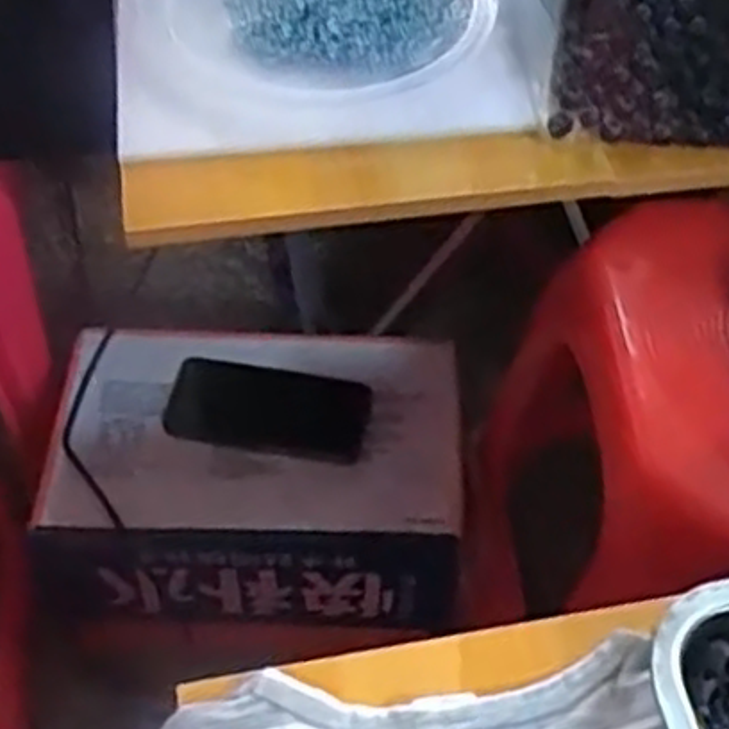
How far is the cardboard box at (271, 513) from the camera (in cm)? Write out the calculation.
Opposite edges: (38, 486), (463, 486)
Physical size ≈ 35.7 cm
Apparent size = 463 − 38 = 425 px
Focal length ≈ 1110 px
Depth = focal length × physical size ÷ apparent size = 1110 × 35.7 ÷ 425 = 93.2 cm
